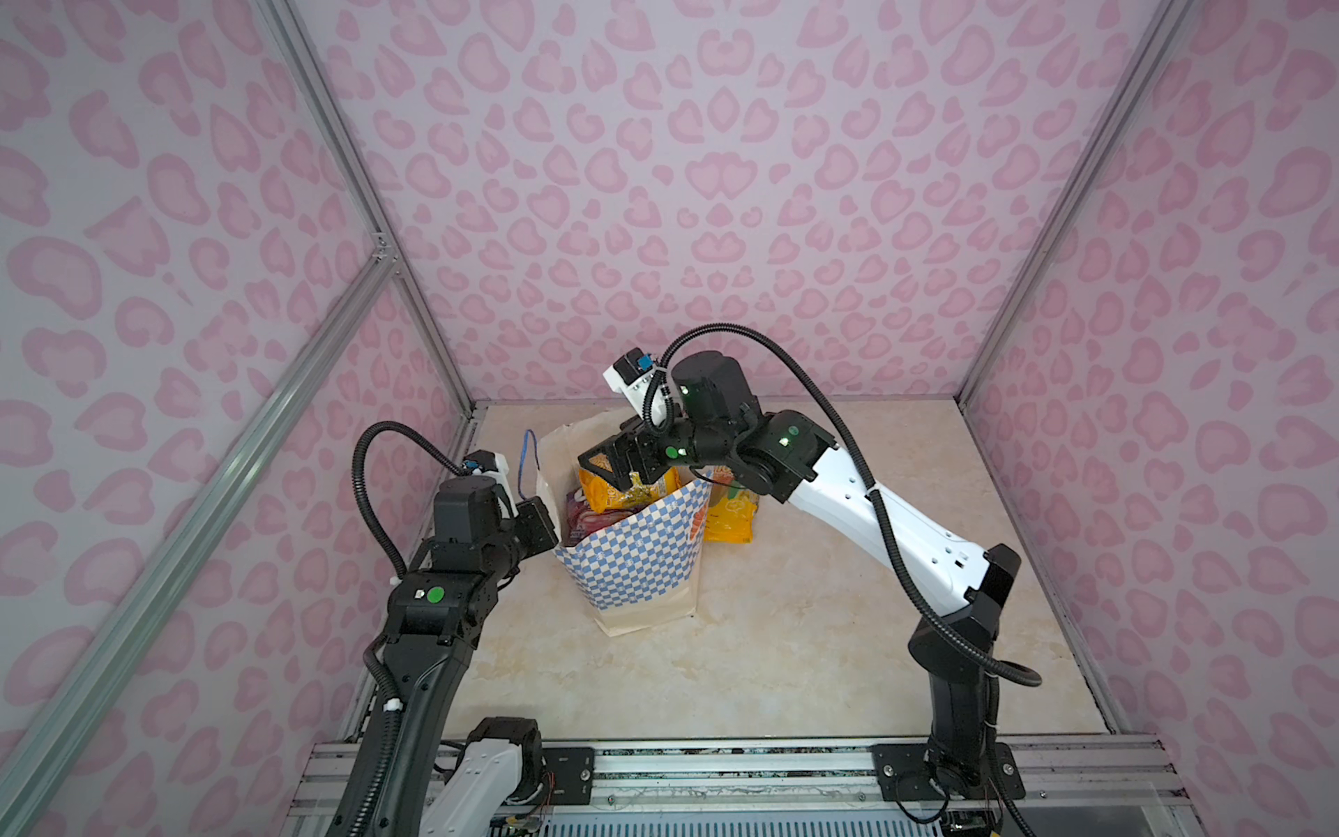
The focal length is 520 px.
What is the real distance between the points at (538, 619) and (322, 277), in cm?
64.1
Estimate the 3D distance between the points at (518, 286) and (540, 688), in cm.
73.5
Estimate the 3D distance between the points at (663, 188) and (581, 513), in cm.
57.8
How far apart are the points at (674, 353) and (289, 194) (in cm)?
61.8
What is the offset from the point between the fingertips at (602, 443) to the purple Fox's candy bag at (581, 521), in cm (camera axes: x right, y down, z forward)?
-6.7, 12.8, 19.2
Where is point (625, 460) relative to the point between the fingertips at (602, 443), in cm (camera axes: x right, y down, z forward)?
4.1, 1.9, -8.4
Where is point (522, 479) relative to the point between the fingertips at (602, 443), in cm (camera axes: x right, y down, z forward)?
-10.6, 4.7, 0.8
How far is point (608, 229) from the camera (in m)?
0.954
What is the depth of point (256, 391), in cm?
68.4
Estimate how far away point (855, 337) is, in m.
1.138
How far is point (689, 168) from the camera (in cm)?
88.0
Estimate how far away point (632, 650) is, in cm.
86.9
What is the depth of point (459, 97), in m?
0.792
